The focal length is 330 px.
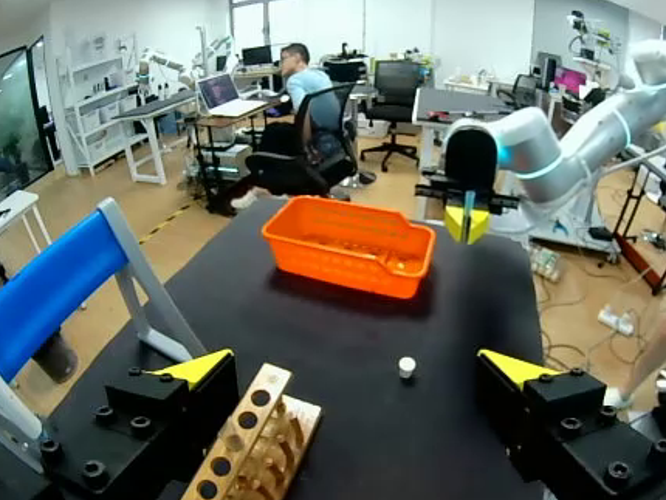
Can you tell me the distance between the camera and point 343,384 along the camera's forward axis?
0.426m

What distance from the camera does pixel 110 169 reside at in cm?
343.5

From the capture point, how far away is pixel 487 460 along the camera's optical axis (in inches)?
12.29

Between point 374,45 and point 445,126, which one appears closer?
point 445,126

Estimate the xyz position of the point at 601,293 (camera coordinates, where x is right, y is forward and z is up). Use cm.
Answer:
(160.2, 148.1, -28.4)

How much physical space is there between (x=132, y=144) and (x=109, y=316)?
343.9 centimetres

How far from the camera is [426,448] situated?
1.118ft

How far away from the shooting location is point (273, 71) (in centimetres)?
475.0

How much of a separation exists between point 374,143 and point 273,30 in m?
3.563

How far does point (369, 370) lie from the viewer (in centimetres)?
44.3

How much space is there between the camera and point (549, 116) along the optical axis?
362.1 cm

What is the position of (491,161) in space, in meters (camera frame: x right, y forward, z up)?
(0.199, 0.370, 0.111)

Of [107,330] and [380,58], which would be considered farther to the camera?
[380,58]

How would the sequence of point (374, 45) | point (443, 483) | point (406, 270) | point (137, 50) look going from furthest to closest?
point (374, 45) → point (137, 50) → point (406, 270) → point (443, 483)

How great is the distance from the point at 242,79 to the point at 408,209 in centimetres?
431.5

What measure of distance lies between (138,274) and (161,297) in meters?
0.045

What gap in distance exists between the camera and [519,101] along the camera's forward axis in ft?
12.191
